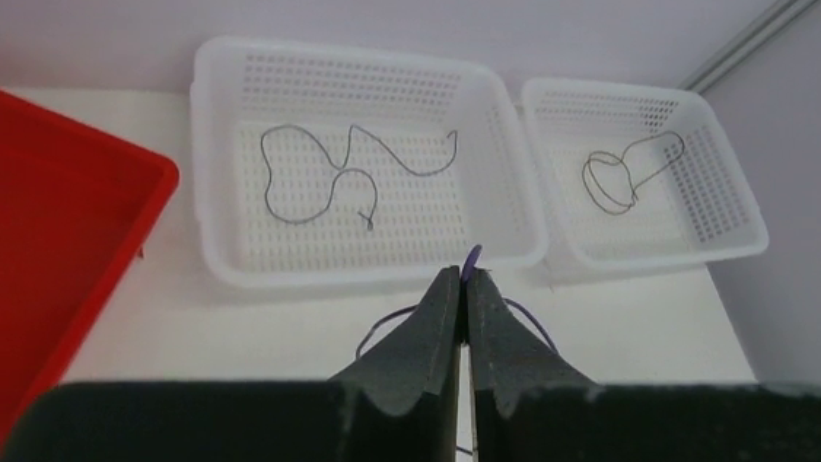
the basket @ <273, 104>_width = 13.9 in
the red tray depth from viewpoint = 21.6 in
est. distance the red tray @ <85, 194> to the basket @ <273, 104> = 8.1 in
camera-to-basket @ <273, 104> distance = 25.4 in
